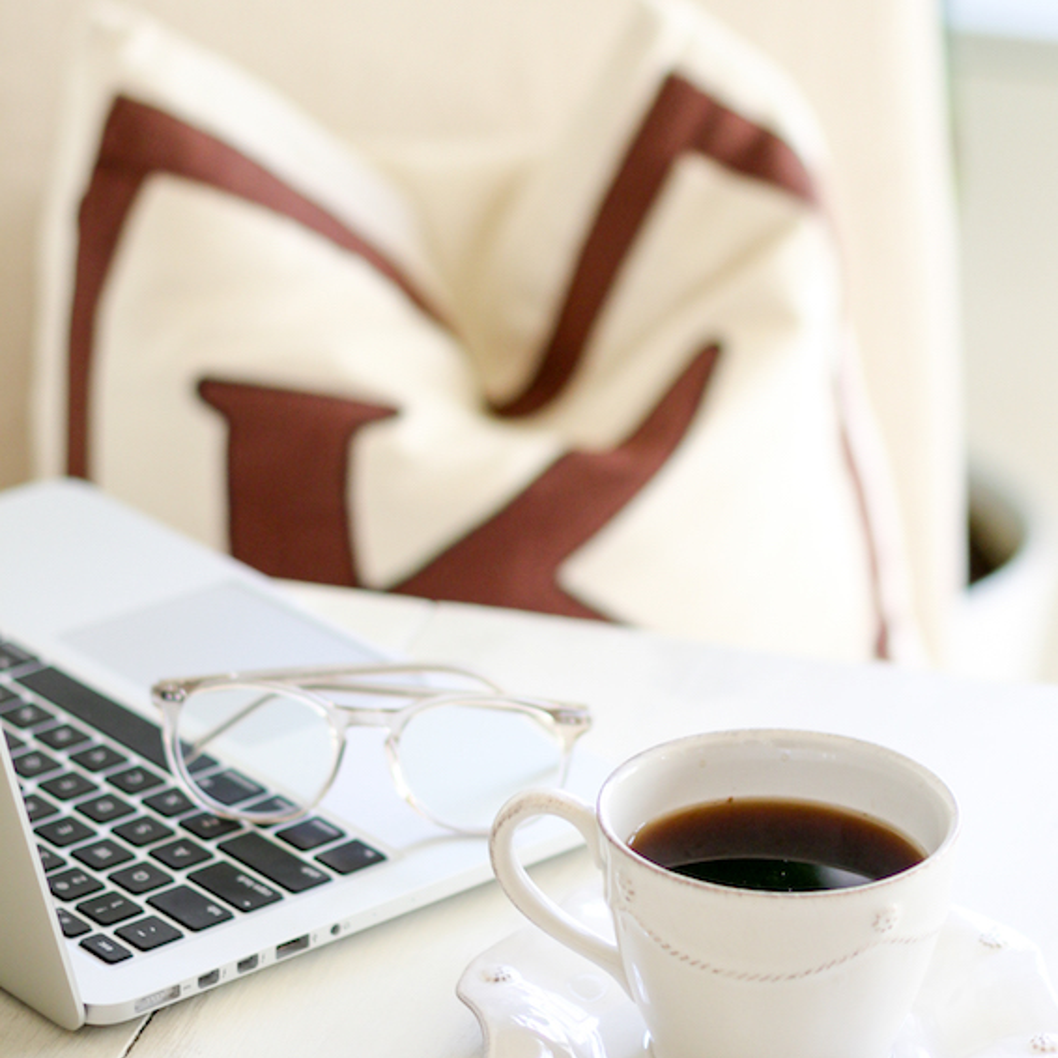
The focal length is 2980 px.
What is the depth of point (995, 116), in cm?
238.8
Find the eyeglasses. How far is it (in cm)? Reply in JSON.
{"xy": [313, 722], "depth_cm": 104.1}
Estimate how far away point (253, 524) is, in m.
1.364
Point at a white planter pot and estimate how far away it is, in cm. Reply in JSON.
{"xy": [1006, 582], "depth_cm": 199.2}
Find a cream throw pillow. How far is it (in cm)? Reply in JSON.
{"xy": [477, 341], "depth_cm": 153.3}
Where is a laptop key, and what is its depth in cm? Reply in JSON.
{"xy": [98, 713], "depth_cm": 104.4}
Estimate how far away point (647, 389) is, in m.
1.411
